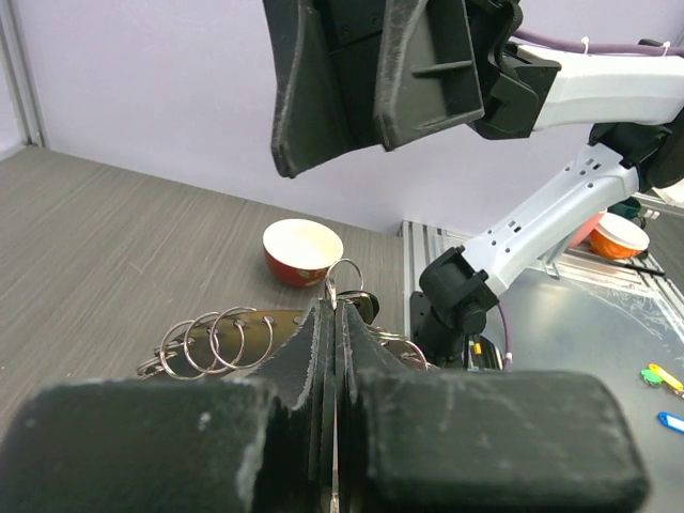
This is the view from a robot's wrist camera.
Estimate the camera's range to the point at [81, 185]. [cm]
The depth is 68.8 centimeters.

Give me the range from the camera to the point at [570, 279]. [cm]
Estimated at 79.5 centimeters.

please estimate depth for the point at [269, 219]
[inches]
Estimated at 28.9 inches.

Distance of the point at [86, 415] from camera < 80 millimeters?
Yes.

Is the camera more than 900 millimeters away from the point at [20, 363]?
No.

